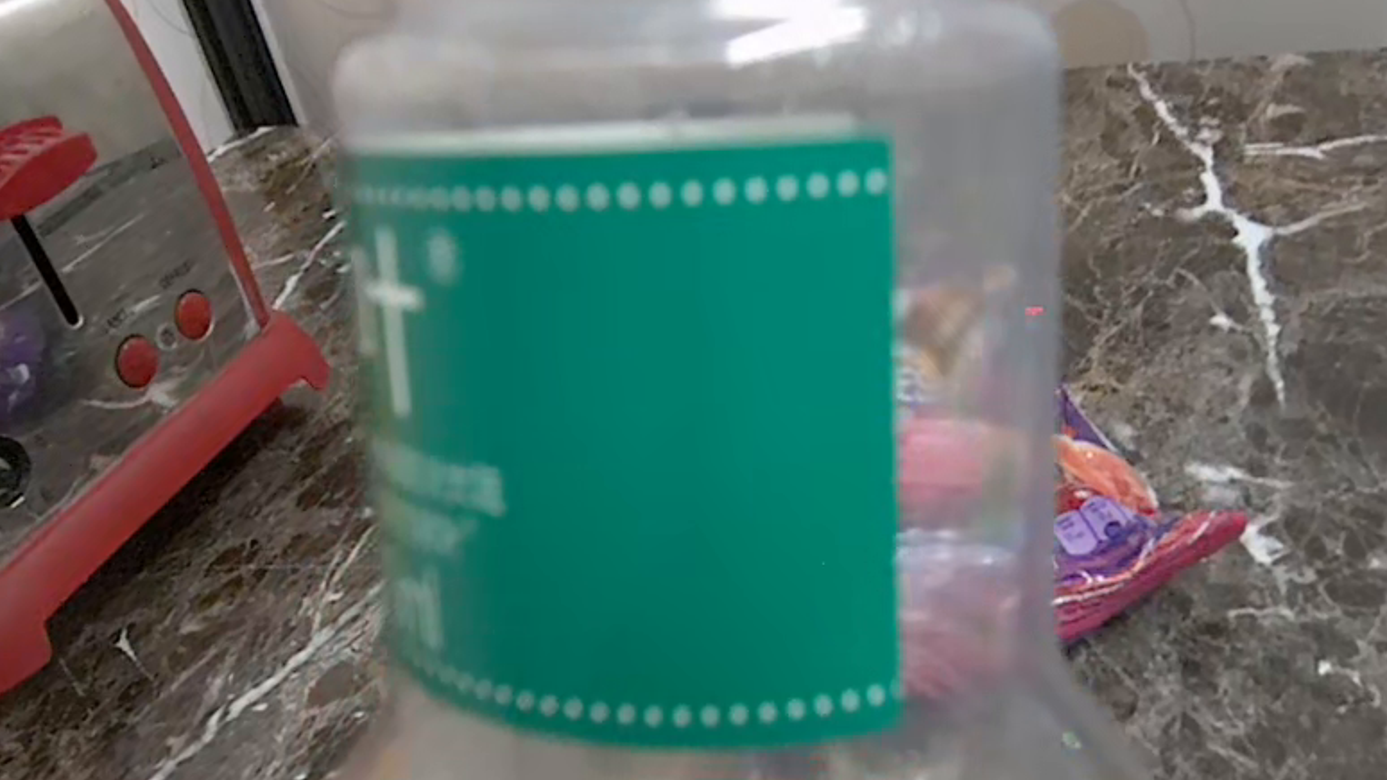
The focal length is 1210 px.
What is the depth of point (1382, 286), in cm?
40.6
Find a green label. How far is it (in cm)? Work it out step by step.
Pixel: (653, 431)
Endpoints: (619, 131), (635, 746)
Apparent size = √((635 - 619)² + (746 - 131)²) = 615 px
Actual size ≈ 2.8 cm
Depth = focal length × actual size / apparent size = 1210 × 2.8 / 615 = 5.5 cm
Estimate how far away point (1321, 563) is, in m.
0.315
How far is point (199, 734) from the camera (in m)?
0.345
